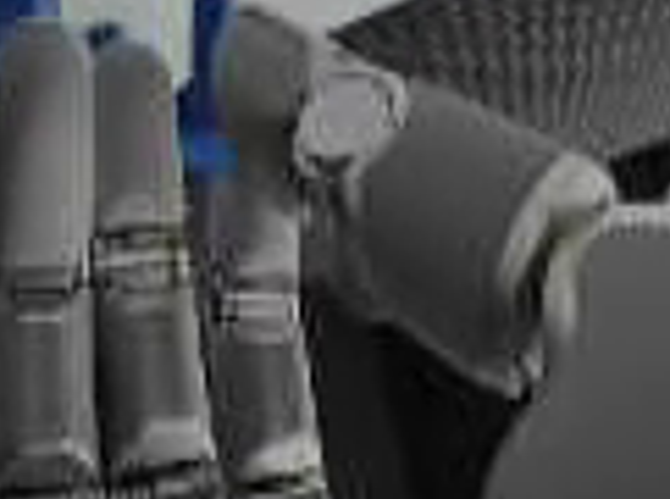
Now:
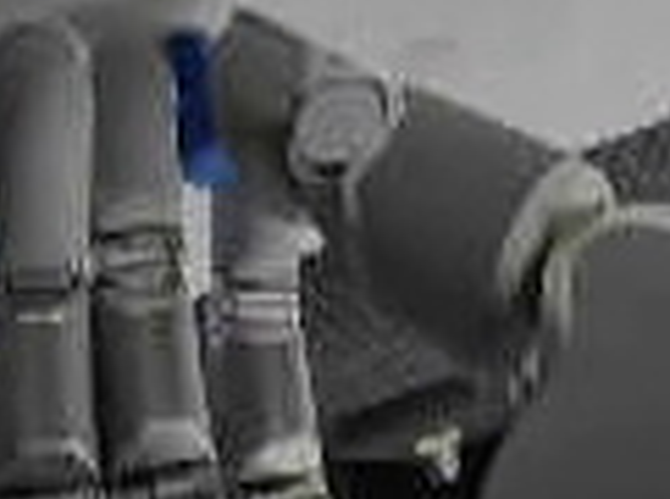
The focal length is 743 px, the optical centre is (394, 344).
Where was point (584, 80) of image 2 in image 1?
out of view
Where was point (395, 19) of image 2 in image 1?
out of view
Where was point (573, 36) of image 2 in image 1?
out of view
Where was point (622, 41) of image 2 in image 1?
out of view
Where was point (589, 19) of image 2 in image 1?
out of view
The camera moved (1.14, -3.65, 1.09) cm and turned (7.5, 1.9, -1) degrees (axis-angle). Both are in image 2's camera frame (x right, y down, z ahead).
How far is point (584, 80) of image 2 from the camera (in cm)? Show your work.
Same point in image 1: out of view, so can't triangulate
Estimated depth: about 19.2 cm
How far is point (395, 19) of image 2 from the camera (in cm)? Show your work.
Same point in image 1: out of view, so can't triangulate
Estimated depth: about 13.7 cm
